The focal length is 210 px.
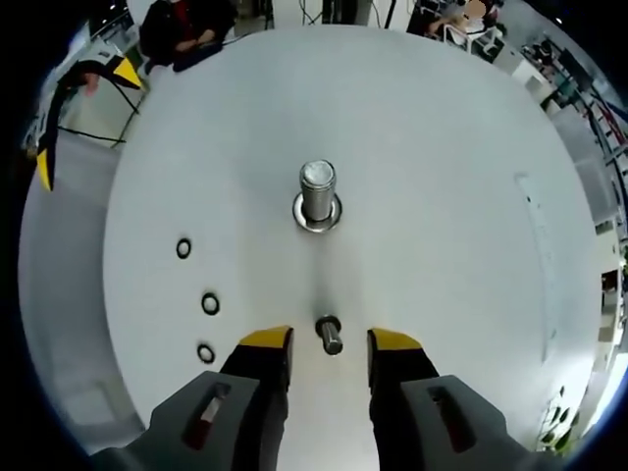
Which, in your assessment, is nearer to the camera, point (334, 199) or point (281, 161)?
point (334, 199)

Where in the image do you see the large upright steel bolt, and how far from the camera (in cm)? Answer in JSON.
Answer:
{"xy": [317, 191], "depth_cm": 10.6}

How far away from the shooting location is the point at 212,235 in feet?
0.532

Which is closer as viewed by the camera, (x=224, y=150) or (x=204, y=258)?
(x=204, y=258)

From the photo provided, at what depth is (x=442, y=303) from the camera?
0.152 m

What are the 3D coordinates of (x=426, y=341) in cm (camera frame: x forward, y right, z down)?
(14.4, 8.9, 8.6)

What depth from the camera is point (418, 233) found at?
166 mm

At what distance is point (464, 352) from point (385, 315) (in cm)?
9.8

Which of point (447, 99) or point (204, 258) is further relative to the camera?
point (447, 99)

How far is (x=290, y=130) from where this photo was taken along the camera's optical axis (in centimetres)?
18.8

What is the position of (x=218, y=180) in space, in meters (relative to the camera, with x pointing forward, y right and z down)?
(0.174, -0.097, -0.057)

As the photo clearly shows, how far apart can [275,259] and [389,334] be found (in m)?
0.101

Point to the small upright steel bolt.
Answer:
(329, 334)

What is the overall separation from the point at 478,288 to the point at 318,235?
0.162m

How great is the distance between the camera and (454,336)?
0.145 m

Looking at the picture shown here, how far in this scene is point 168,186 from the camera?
17.3 cm

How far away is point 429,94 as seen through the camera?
0.214 m

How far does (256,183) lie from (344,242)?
0.092 meters

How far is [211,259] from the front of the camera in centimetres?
15.8
